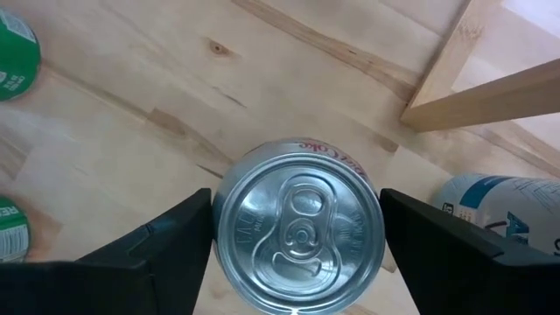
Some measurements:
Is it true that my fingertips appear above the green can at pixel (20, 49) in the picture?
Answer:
No
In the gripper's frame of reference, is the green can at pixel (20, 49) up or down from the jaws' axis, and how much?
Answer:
2.2in up
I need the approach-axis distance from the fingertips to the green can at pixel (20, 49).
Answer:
3.9in
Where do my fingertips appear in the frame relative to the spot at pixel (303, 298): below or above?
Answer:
Above
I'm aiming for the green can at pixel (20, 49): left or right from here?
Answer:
Left
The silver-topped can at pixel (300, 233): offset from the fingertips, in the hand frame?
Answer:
0.1in to the left / 0.1in down / 0.6in back
